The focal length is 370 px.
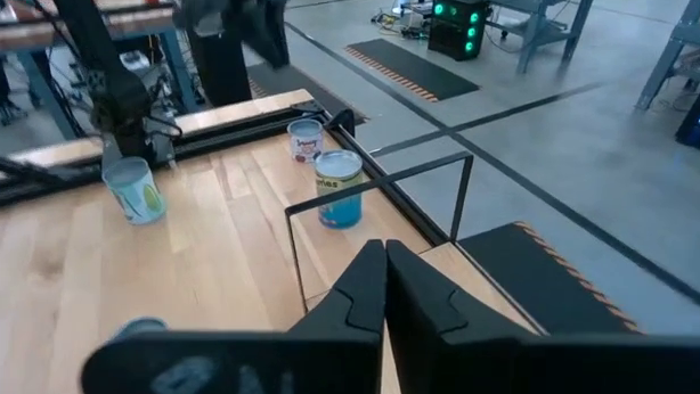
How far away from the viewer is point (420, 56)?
353.4 centimetres

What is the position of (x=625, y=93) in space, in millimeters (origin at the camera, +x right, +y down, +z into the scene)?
(2093, -785, 2797)

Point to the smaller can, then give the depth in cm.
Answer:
(306, 141), 67.1 cm

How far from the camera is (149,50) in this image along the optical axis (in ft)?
7.11

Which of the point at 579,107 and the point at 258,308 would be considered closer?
the point at 258,308

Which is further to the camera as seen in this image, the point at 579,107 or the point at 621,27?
the point at 621,27

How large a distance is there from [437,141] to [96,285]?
83.56 inches

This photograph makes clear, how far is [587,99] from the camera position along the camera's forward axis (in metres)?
2.74

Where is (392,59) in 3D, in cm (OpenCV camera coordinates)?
(40.3, -130.2, 348.6)

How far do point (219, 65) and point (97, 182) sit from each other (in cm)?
204.0

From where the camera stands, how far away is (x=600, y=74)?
10.115 ft

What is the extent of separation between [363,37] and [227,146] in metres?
3.73

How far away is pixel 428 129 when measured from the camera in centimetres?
248.4

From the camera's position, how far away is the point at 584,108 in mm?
2634

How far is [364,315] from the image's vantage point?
0.06 m

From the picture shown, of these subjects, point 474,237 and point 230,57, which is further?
point 230,57

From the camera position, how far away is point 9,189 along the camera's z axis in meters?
0.63

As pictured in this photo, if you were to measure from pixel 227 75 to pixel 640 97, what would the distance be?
2.93m

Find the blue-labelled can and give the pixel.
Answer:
(336,185)
